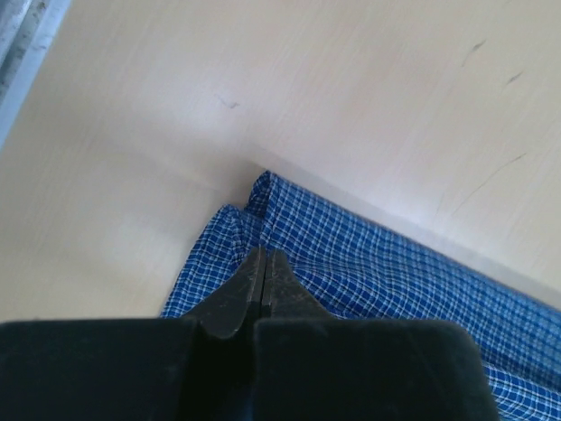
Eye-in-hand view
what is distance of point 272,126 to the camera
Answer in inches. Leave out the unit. 8.8
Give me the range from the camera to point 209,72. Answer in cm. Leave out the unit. 21.6
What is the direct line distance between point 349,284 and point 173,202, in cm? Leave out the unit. 12.1
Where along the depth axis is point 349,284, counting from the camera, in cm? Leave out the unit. 21.6
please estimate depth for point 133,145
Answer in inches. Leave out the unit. 8.6
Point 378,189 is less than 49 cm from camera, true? yes
